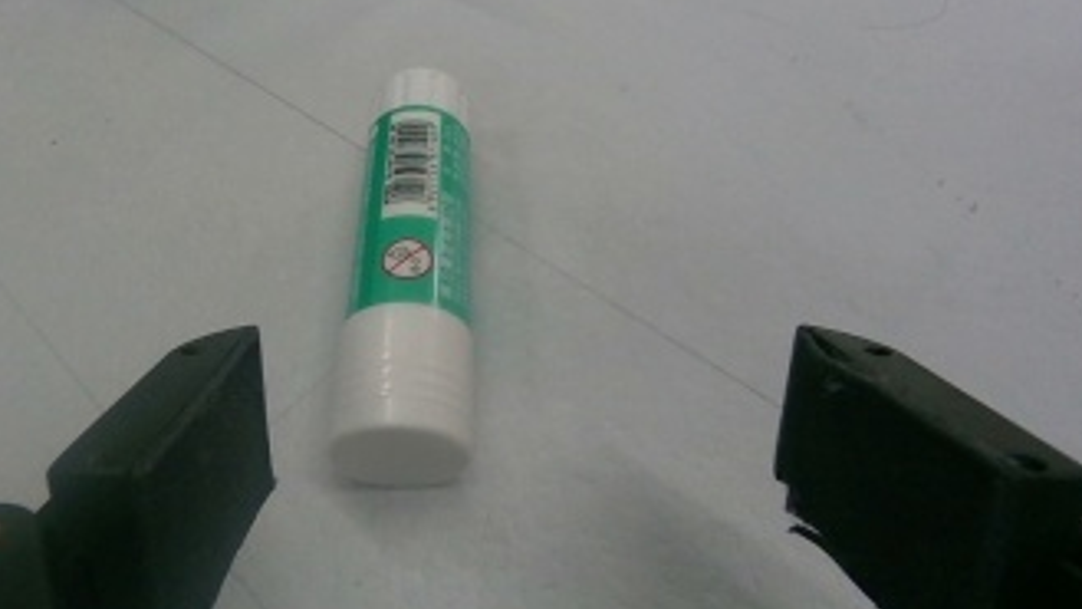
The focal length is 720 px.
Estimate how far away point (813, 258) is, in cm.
15.7
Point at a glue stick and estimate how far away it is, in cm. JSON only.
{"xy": [406, 409], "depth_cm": 12.0}
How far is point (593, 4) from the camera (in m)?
0.220
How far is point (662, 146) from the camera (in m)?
0.181
